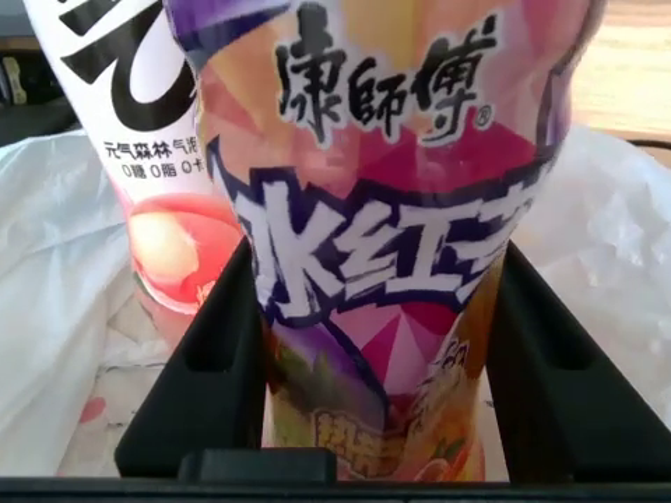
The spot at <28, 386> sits 18.8 centimetres from the camera.
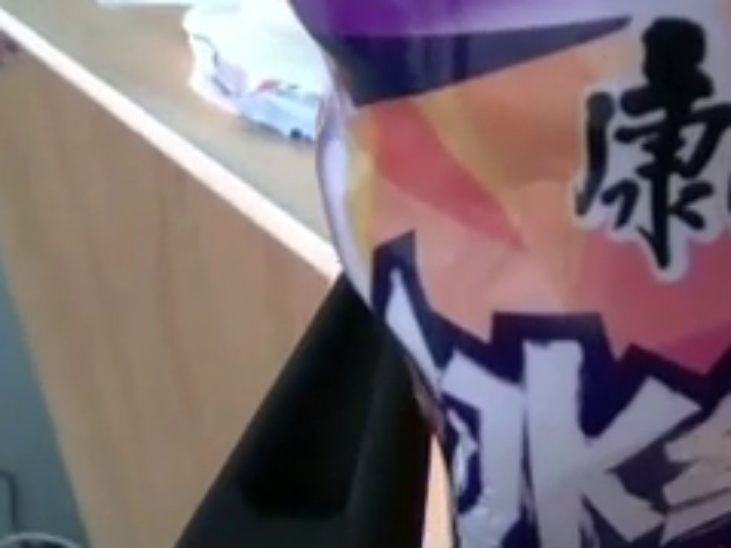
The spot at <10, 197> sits 121.1 centimetres from the camera.
